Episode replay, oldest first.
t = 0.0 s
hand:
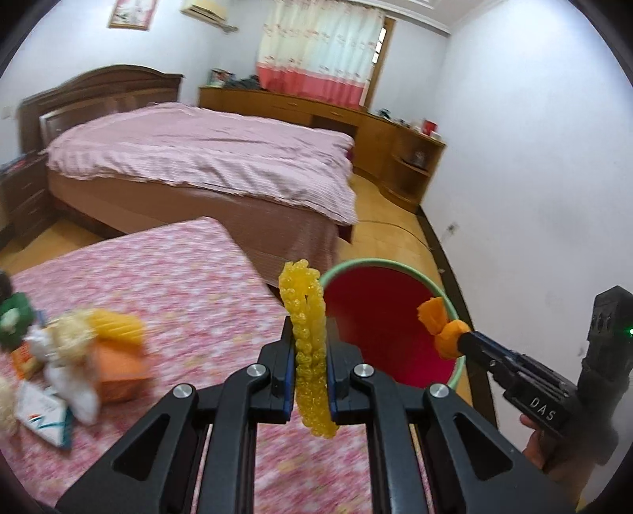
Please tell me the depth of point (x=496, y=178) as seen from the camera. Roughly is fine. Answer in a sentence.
The camera is separated from point (x=496, y=178) by 1.09 metres.

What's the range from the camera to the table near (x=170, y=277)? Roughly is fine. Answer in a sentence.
The table near (x=170, y=277) appears at a camera distance of 0.29 metres.

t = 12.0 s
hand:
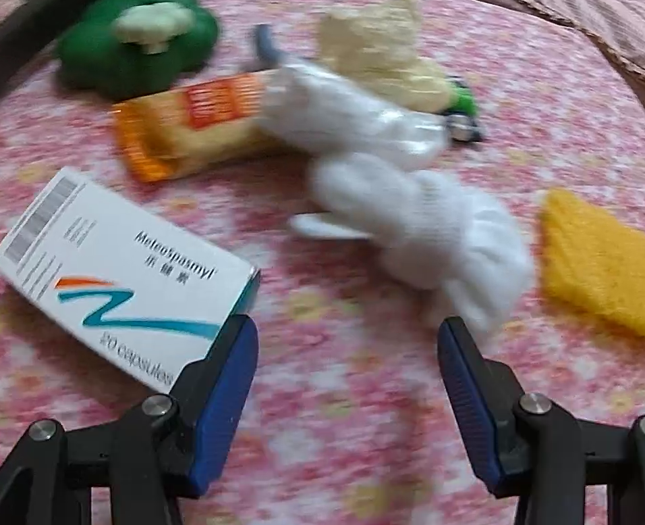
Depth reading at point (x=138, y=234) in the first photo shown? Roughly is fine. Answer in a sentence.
Relative to the camera, point (x=138, y=234) in the first photo shown sits at a depth of 0.34 metres.

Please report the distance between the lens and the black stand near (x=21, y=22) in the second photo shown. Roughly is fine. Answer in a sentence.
The black stand near (x=21, y=22) in the second photo shown lies at roughly 0.15 metres from the camera.

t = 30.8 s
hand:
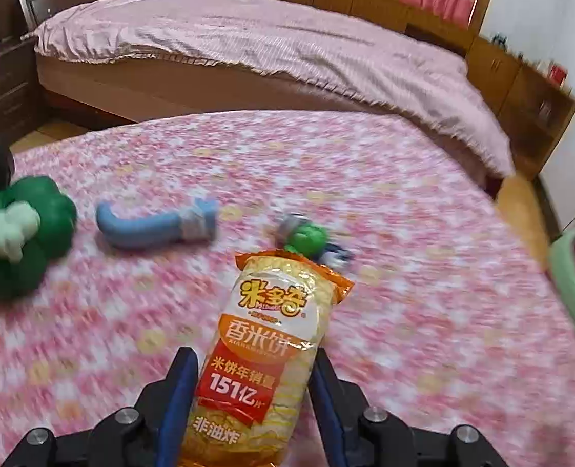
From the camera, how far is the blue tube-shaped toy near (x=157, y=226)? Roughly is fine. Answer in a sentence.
The camera is separated from the blue tube-shaped toy near (x=157, y=226) by 0.16 metres.

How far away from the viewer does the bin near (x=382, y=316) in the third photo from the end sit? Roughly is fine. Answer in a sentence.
Measured from the camera, the bin near (x=382, y=316) in the third photo from the end is 0.44 metres away.

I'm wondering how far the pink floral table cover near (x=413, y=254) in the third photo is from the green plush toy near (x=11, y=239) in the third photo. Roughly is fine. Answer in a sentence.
As the crow flies, the green plush toy near (x=11, y=239) in the third photo to the pink floral table cover near (x=413, y=254) in the third photo is 0.23 metres.

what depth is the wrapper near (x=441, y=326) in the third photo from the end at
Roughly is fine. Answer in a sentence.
The camera is separated from the wrapper near (x=441, y=326) in the third photo from the end by 0.18 metres.

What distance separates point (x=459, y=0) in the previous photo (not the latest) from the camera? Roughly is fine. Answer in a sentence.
The image puts point (x=459, y=0) in the previous photo (not the latest) at a depth of 0.29 metres.

